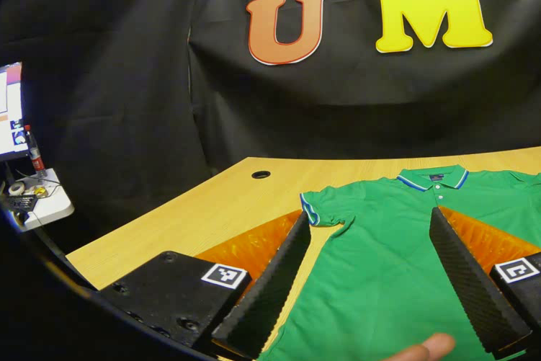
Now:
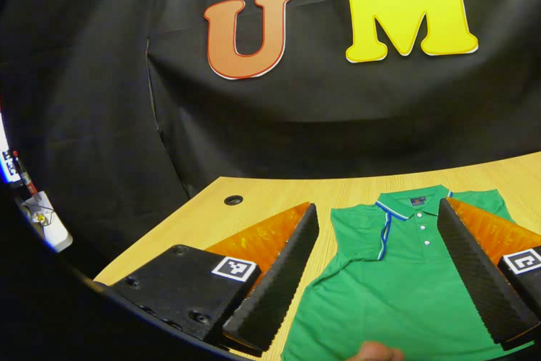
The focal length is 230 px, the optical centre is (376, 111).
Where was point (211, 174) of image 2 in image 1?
[237, 155]
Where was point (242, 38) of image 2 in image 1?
[282, 29]
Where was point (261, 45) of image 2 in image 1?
[300, 36]
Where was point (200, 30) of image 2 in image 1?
[242, 21]
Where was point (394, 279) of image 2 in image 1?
[413, 232]
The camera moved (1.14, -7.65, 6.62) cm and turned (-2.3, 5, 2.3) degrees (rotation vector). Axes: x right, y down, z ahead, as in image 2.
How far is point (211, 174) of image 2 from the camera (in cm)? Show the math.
Match in image 1: (237, 155)
Lens distortion: too large to triangulate
Depth ≈ 66.2 cm
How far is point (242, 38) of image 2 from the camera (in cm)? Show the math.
Match in image 1: (282, 29)
Lens distortion: too large to triangulate
Depth ≈ 54.9 cm
